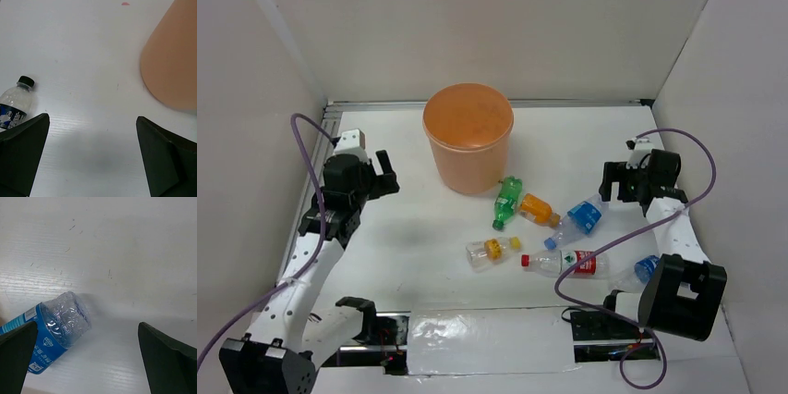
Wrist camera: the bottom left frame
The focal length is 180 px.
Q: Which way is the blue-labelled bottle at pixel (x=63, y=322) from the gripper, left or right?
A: left
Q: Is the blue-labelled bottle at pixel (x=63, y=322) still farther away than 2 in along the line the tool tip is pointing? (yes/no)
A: No.
